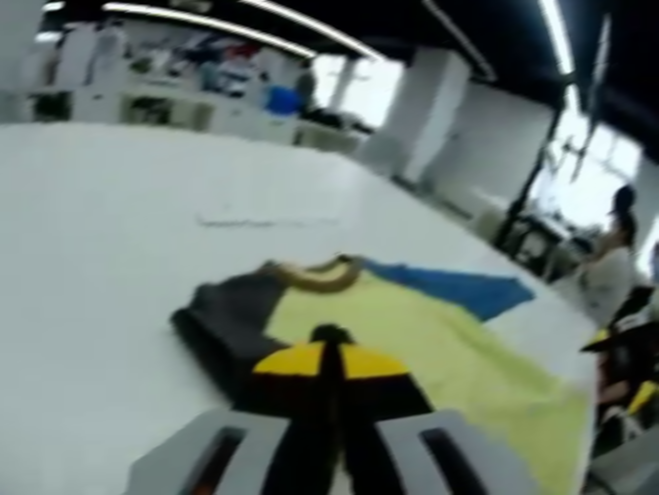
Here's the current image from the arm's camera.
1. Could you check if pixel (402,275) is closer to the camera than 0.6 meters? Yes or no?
Yes
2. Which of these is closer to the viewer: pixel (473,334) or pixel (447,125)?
pixel (473,334)
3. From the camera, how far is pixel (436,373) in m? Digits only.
0.25
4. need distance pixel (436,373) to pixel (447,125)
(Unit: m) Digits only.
4.48
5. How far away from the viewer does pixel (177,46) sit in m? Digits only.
3.81
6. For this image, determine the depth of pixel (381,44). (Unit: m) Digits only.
4.16
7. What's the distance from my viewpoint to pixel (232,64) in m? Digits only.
4.58
